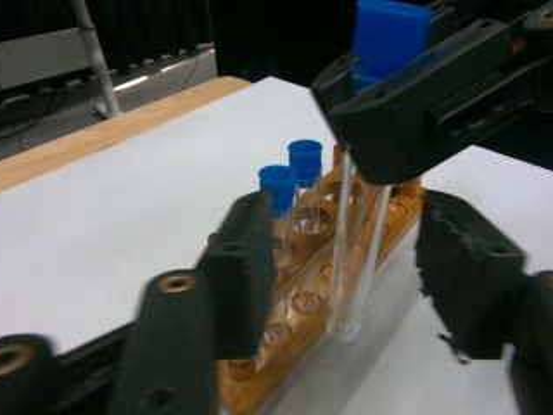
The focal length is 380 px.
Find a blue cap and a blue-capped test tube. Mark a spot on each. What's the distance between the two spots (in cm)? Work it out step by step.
Blue cap: pixel (303, 149), depth ≈ 17.7 cm
Blue-capped test tube: pixel (279, 180), depth ≈ 15.8 cm
Difference across the image ≈ 1.9 cm
Depth difference = 17.7 - 15.8 = 1.9 cm
Straight-line distance = √(difference across the image² + depth difference²) = √(1.9² + 1.9²) = 2.7 cm
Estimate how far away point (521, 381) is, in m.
0.070
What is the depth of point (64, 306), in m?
0.251
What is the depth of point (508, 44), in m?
0.079
